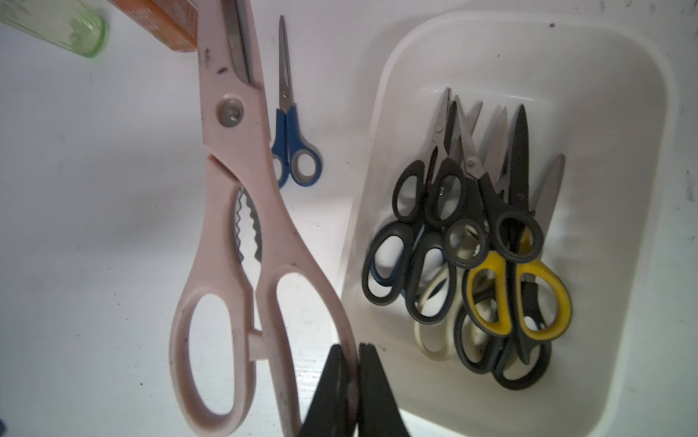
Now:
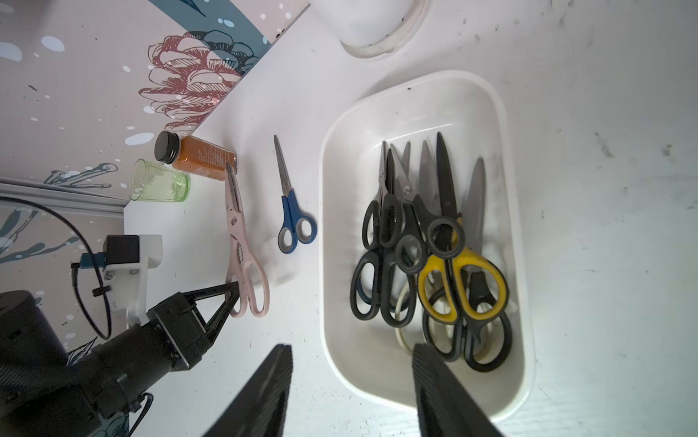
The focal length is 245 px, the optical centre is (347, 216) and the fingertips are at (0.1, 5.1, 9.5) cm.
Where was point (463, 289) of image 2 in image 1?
[520, 300]
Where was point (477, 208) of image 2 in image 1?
[547, 211]
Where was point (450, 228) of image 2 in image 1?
[518, 226]
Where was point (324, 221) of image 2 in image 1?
[368, 167]
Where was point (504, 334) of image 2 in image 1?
[540, 353]
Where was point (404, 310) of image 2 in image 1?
[432, 304]
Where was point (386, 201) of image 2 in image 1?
[445, 167]
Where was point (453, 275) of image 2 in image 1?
[514, 282]
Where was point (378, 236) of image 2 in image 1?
[422, 208]
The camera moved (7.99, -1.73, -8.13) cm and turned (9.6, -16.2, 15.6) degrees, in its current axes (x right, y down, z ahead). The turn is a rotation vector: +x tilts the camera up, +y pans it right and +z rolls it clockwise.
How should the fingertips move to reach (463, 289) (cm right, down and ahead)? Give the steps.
Same point in image 1: (520, 300)
Lens distortion: small
Corrected for the turn = (520, 300) rotated by (-9.6, 16.2, -15.6) degrees = (708, 303)
Shift in x = 708 - 463 = 245 px
Pixels from centre = 708 - 347 = 361 px
Depth = (focal length * move right - pixels from centre * move ahead) / shift = (245 * 7.99 - 361 * (-8.13)) / 245 = (1957.55 - (-2934.93)) / 245 = 4892.48 / 245 = 20.0 cm
Right of the camera ~ 9.4 cm
Down from the camera ~ 5.5 cm
From the fingertips = (right, down, depth) - fingertips = (9.4, 5.5, 20.0) - (0.1, 5.1, 9.5) = (9.3, 0.4, 10.5) cm
Between the fingers? no
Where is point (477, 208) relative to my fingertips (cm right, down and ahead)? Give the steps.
Same point in image 1: (547, 211)
Lens distortion: small
Corrected for the turn = (547, 211) rotated by (-9.6, 16.2, -15.6) degrees = (691, 173)
Shift in x = 691 - 477 = 214 px
Pixels from centre = 691 - 347 = 344 px
Depth = (focal length * move right - pixels from centre * move ahead) / shift = (245 * 7.99 - 344 * (-8.13)) / 214 = (1957.55 - (-2796.72)) / 214 = 4754.27 / 214 = 22.2 cm
Right of the camera = (x - centre x) * depth / focal length = (477 - 347) * 22.2 / 245 = 11.8 cm
Down from the camera = (y - centre y) * depth / focal length = (208 - 216) * 22.2 / 245 = -0.7 cm
From the fingertips = (right, down, depth) - fingertips = (11.8, -0.7, 22.2) - (0.1, 5.1, 9.5) = (11.7, -5.8, 12.7) cm
Between the fingers? no
